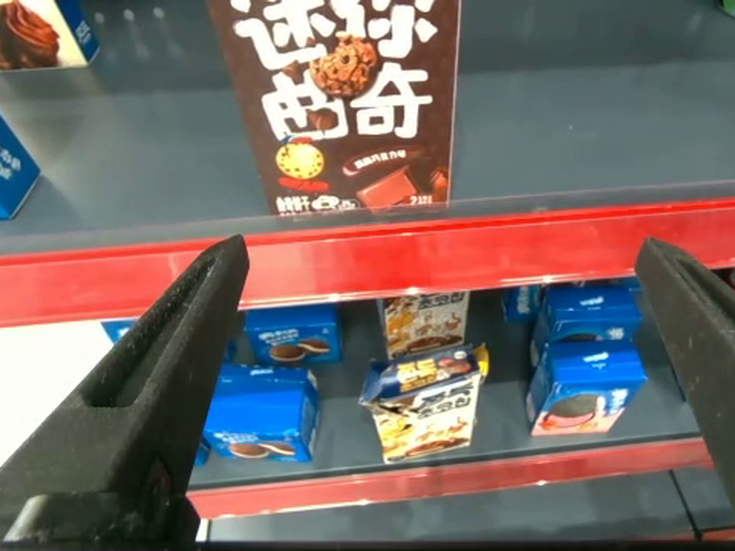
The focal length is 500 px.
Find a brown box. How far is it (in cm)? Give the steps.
Position in the image: (342, 100)
Endpoints: (241, 107), (455, 107)
Span in pixels = 455 - 241 = 214 px
True span ~ 9.0 cm
Depth = focal length * true span / span in pixels = 500 * 9.0 / 214 = 21.0 cm
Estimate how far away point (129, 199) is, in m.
0.268
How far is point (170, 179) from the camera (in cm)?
27.7
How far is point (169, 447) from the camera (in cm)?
8.3
